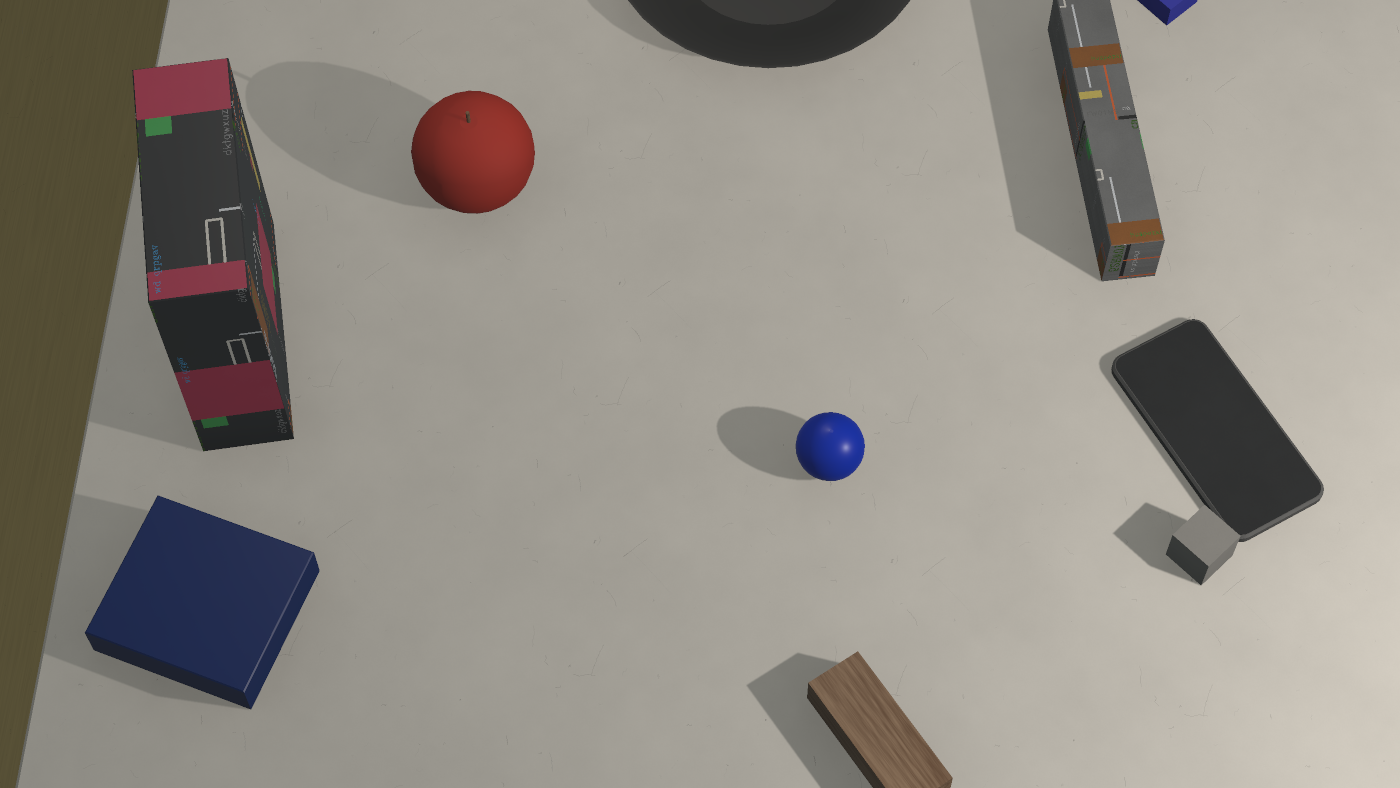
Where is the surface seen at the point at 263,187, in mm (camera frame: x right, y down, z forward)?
(-279, -132, 1770)

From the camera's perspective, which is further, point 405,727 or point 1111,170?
point 1111,170

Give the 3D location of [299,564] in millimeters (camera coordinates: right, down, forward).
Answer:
(-241, 103, 1670)

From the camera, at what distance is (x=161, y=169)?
1.61 metres

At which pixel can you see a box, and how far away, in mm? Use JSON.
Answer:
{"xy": [203, 601], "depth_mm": 1659}

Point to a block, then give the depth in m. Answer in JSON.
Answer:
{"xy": [1202, 545], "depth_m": 1.674}

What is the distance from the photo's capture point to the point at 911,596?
1690 millimetres

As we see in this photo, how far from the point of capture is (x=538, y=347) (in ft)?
5.81

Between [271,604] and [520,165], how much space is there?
0.33m

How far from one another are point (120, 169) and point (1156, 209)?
53.57 inches

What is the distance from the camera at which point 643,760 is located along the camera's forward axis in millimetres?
1643

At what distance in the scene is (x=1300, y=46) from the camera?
187.4 centimetres

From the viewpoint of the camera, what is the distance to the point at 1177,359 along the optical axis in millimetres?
1755

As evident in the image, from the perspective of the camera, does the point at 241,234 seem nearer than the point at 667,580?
Yes

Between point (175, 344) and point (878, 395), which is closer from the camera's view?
point (175, 344)

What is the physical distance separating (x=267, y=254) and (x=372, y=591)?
8.75 inches

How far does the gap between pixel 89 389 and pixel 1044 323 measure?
3.994ft

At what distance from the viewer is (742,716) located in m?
1.66

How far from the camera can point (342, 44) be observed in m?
1.88
